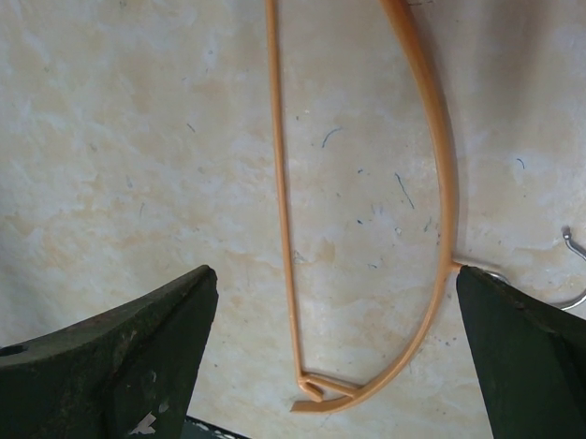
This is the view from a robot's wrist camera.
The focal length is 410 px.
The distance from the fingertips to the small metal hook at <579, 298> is 16.4 centimeters.
